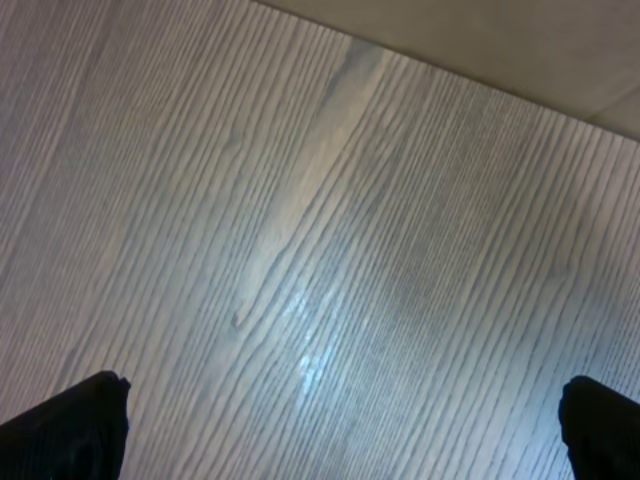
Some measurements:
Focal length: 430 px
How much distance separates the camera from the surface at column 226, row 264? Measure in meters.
0.364 meters
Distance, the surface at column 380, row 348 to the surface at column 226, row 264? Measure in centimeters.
14.3 centimeters
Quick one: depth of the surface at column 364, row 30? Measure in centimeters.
35.4 centimeters
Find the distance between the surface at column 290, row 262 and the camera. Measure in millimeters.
356 millimeters
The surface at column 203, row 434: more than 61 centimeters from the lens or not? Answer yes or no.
no
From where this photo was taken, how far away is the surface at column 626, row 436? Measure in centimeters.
7.0 centimeters
